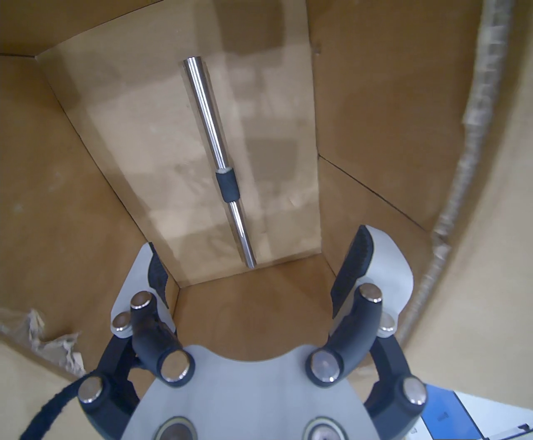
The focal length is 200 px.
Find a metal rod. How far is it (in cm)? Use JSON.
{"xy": [207, 112], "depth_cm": 17.0}
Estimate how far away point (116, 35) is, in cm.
14.0
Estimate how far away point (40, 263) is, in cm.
12.5
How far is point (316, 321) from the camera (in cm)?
23.0
